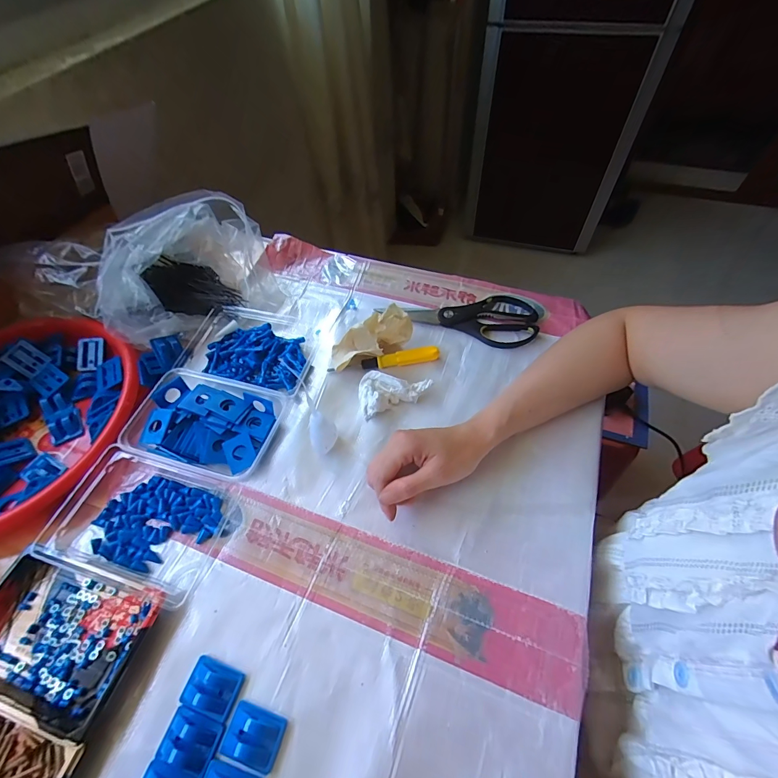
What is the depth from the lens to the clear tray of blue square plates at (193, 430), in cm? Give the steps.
Edge pixels: (138, 407), (269, 444)
Actual span across the line of sight ≈ 15.9 cm
Span in the image = sqrt((269 - 138)^2 + (444 - 407)^2) = 136 px
Focal length ≈ 380 px
Depth = focal length * actual span / span in the image = 380 * 15.9 / 136 = 44.4 cm
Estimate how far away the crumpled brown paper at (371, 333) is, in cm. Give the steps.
Edge pixels: (330, 358), (412, 323)
Actual span across the line of sight ≈ 11.5 cm
Span in the image = sqrt((412 - 330)^2 + (358 - 323)^2) = 89 px
Depth = focal length * actual span / span in the image = 380 * 11.5 / 89 = 49.1 cm
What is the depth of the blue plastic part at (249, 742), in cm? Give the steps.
Edge pixels: (266, 709), (242, 764)
Actual span across the line of sight ≈ 4.7 cm
Span in the image = sqrt((266 - 242)^2 + (764 - 709)^2) = 60 px
Depth = focal length * actual span / span in the image = 380 * 4.7 / 60 = 29.8 cm
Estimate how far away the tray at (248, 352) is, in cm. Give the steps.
Edge pixels: (194, 336), (312, 364)
Actual span across the line of sight ≈ 16.4 cm
Span in the image = sqrt((312 - 194)^2 + (364 - 336)^2) = 121 px
Depth = focal length * actual span / span in the image = 380 * 16.4 / 121 = 51.5 cm
